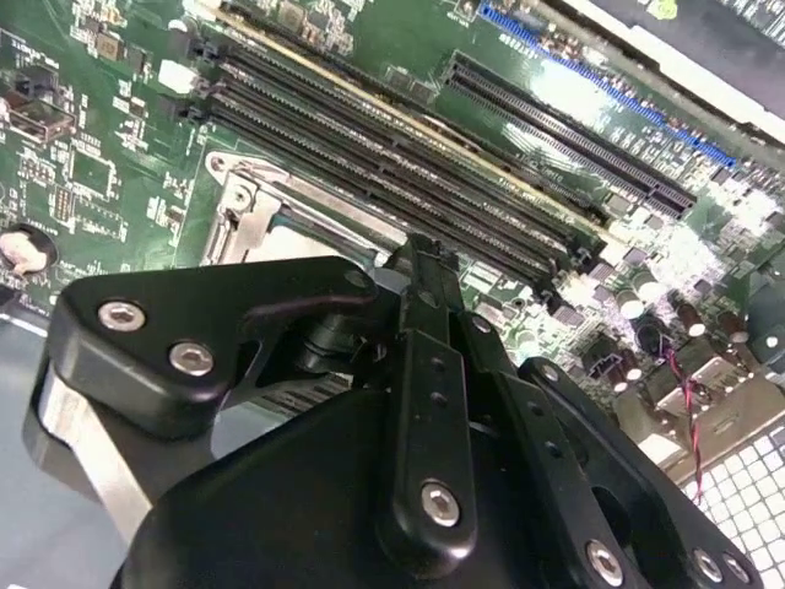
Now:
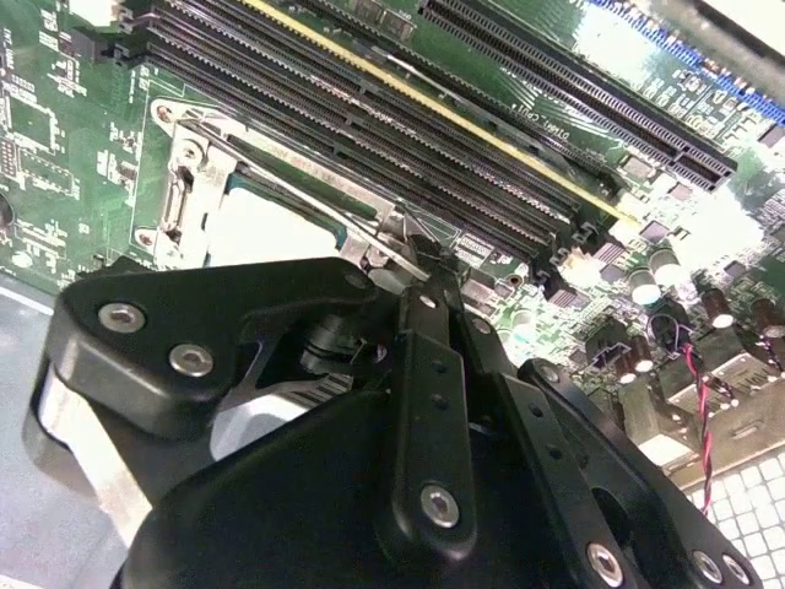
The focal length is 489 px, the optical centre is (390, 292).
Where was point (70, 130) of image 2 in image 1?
[127, 179]
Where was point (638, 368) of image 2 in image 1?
[629, 377]
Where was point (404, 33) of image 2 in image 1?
[429, 99]
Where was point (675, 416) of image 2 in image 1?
[664, 420]
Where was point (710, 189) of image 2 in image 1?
[678, 218]
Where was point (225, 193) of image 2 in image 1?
[267, 231]
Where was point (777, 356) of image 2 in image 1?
[743, 360]
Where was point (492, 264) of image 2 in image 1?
[499, 289]
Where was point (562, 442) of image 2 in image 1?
on the gripper
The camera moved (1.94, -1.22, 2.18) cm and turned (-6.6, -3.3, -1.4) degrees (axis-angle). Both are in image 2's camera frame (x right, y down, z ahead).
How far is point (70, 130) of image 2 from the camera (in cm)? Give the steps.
Same point in image 1: (127, 179)
Lens distortion: small
Corrected for the turn = (127, 179) rotated by (6.6, 3.3, 1.4) degrees = (158, 116)
Shift in x = 158 − 70 = 88 px
Pixels from centre = 158 − 390 = -232 px
Depth = (focal length × move right − pixels from centre × move ahead) / shift = (489 × 1.94 − (-232) × 2.18) / 88 = (948.66 − (-505.76)) / 88 = 1454.42 / 88 = 16.5 cm
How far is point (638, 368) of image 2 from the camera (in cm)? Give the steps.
Same point in image 1: (629, 377)
Lens distortion: small
Corrected for the turn = (629, 377) rotated by (6.6, 3.3, 1.4) degrees = (660, 328)
Shift in y = 328 − 368 = -40 px
Pixels from centre = 328 − 292 = 36 px
Depth = (focal length × move down − pixels from centre × move ahead) / shift = (489 × (-1.22) − 36 × 2.18) / (-40) = (-596.58 − 78.48) / (-40) = -675.06 / (-40) = 16.9 cm
